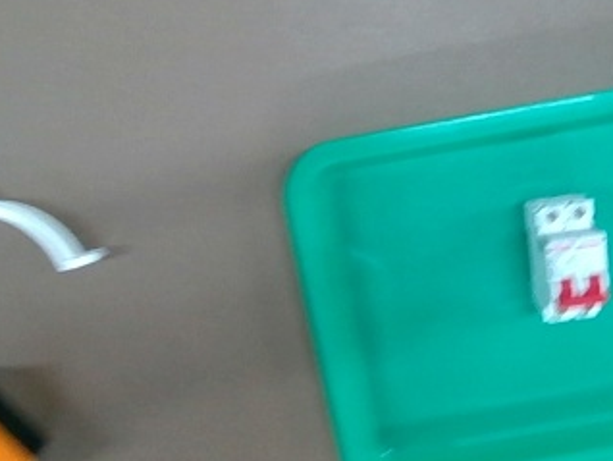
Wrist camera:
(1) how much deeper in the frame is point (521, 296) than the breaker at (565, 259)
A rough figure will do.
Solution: The gap is 73 mm.
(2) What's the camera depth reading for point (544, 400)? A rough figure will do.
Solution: Approximately 525 mm.
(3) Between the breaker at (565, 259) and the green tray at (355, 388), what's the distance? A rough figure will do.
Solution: Straight line: 173 mm.
